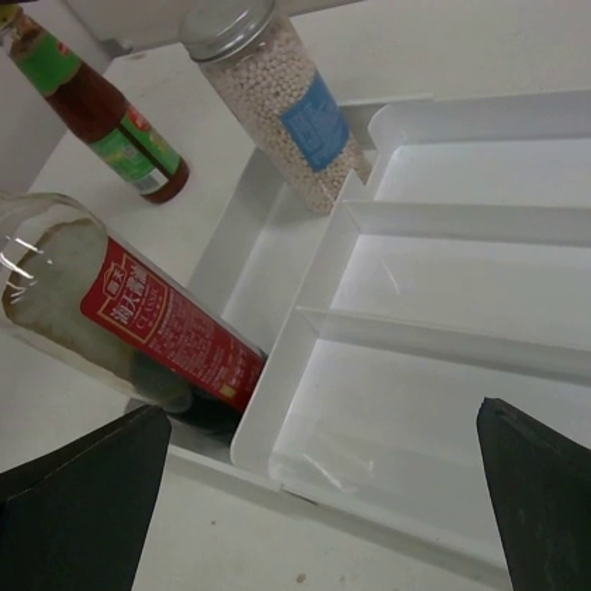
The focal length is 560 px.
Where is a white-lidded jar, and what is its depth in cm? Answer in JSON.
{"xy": [245, 45], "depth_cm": 29.5}
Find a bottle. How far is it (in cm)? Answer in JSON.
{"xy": [94, 111], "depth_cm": 43.4}
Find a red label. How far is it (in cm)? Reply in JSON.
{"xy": [130, 301], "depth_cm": 24.3}
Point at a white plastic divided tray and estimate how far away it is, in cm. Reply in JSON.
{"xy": [570, 256], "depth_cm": 31.0}
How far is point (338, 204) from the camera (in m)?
0.355
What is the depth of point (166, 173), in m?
0.495
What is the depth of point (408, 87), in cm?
43.7
